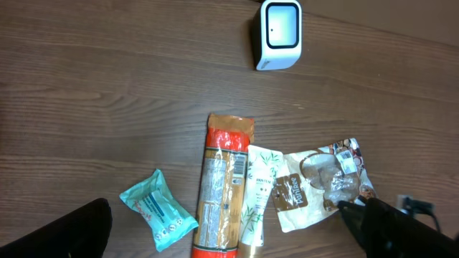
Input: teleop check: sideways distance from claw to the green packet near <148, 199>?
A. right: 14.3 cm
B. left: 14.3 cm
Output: B
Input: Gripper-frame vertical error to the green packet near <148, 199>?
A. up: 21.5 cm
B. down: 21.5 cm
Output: B
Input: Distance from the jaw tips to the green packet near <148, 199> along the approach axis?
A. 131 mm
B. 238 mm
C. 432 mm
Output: B
